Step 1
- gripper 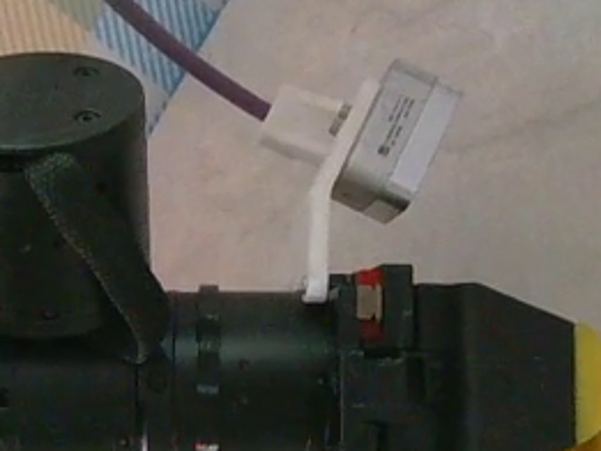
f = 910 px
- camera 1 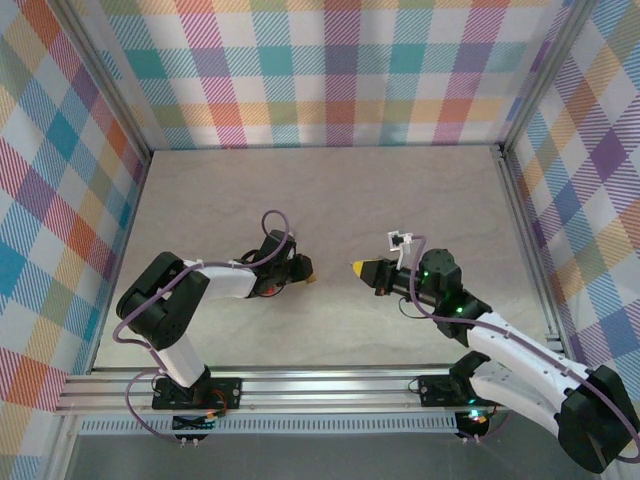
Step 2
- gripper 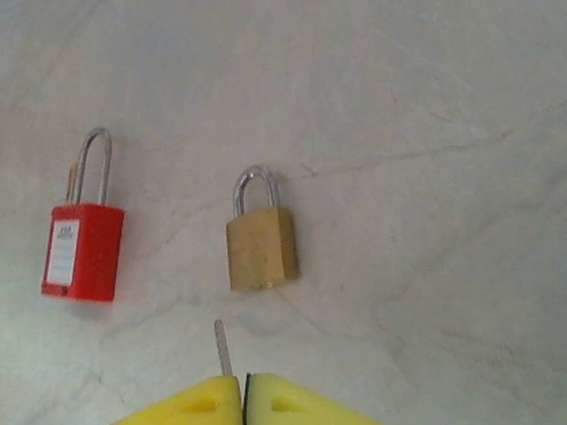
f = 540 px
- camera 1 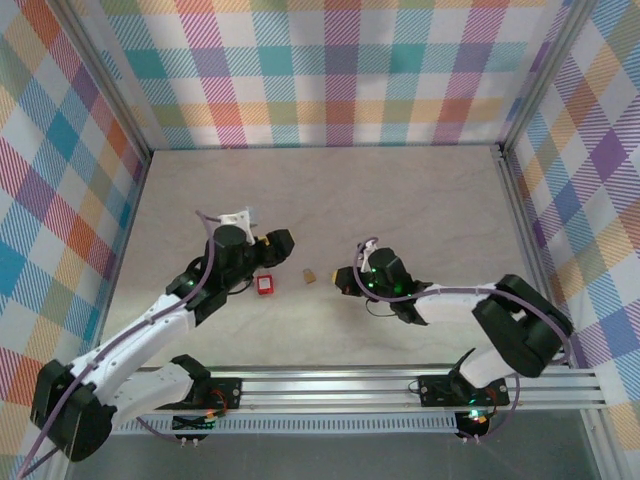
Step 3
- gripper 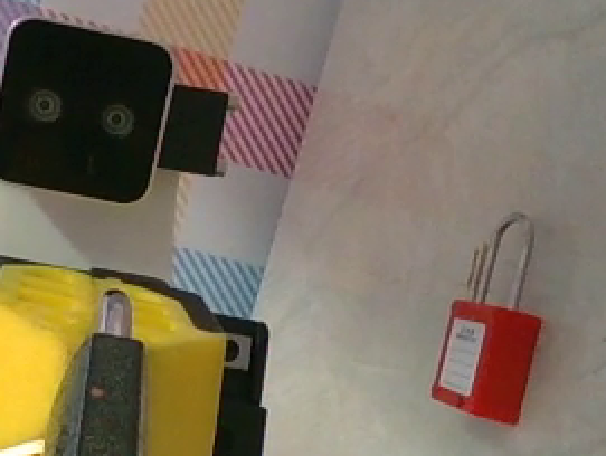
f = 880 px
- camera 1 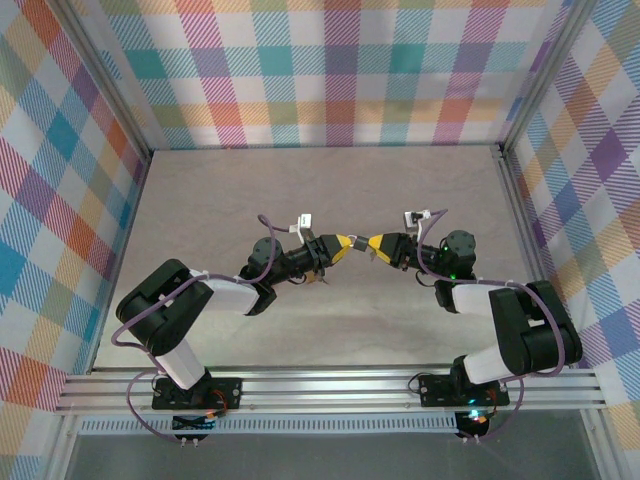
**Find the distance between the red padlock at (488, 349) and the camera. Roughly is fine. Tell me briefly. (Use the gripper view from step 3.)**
Looks like 37 cm.

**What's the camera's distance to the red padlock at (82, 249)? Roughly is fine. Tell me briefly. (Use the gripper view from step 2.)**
24 cm from the camera.

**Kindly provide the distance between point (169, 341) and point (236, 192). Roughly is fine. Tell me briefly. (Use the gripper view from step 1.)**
Somewhere around 35 cm.

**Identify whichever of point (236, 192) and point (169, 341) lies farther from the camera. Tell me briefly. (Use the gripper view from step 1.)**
Looks like point (236, 192).

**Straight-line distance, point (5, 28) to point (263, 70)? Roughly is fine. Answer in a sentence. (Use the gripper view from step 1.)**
That's roughly 23 cm.

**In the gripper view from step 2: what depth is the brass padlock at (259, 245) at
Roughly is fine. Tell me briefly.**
Maybe 18 cm.

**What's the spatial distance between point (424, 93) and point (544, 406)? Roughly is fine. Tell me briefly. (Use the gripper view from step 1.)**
Roughly 10 cm in a straight line.

